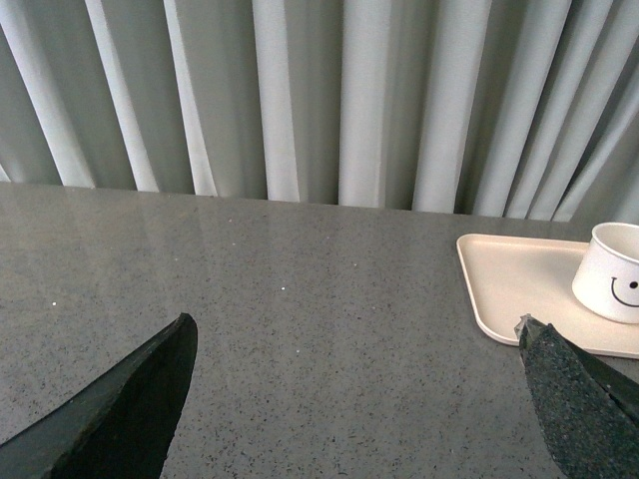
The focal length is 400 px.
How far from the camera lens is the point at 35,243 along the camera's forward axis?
58.6 centimetres

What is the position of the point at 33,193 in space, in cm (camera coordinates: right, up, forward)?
(-54.1, 10.0, 74.8)

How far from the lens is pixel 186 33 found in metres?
0.55

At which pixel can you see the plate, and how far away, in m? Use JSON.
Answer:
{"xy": [509, 289], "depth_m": 0.497}

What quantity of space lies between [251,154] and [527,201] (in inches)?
18.68

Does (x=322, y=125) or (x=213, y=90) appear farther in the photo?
(x=322, y=125)

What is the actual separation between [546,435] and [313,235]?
1.751 feet

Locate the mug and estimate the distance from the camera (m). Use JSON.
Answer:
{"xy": [611, 285], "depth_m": 0.420}

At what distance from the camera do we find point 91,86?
670mm

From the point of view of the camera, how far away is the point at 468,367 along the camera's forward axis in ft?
1.27

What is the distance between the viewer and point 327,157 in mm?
690

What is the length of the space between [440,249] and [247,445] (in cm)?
38.5

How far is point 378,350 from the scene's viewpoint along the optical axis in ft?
1.33

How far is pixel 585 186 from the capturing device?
2.023 feet

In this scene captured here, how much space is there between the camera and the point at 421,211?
2.284 ft

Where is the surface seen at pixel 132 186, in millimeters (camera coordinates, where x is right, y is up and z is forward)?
(-365, 117, 777)

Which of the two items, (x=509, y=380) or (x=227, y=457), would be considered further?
(x=509, y=380)

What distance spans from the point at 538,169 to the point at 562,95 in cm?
11.2

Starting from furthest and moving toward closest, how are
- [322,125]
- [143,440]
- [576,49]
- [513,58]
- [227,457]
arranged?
[322,125], [513,58], [576,49], [227,457], [143,440]
